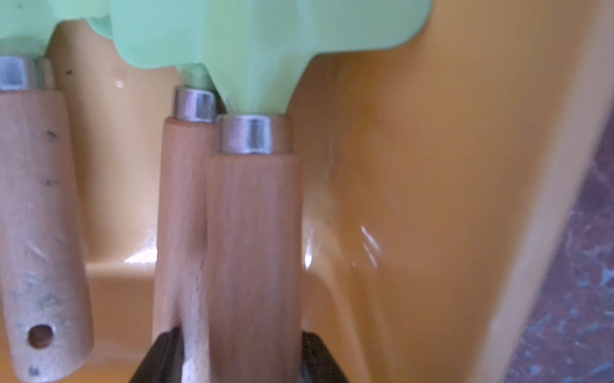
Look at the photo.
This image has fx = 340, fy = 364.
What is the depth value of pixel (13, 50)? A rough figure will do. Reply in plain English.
Maybe 3 in.
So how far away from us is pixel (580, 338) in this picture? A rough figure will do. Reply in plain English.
The depth is 7 in.
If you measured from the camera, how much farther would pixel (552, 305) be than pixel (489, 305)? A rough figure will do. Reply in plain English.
Estimated 4 in.
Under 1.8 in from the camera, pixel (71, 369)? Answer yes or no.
no
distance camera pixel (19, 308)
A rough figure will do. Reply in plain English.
About 3 in from the camera.
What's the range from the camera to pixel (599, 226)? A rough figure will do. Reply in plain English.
Roughly 6 in.
